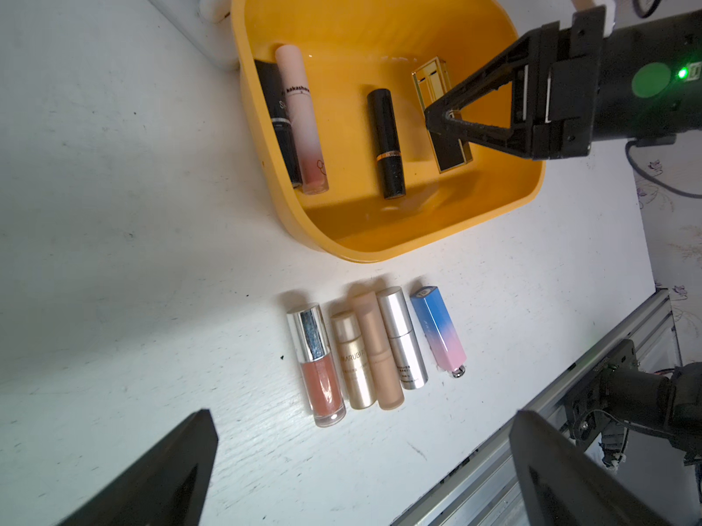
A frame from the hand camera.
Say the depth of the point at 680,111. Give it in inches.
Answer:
5.5
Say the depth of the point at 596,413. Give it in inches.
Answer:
14.3
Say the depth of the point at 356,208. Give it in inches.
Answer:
9.2
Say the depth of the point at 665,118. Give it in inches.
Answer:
5.6
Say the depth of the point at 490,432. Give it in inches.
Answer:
11.5
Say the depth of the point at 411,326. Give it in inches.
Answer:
9.1
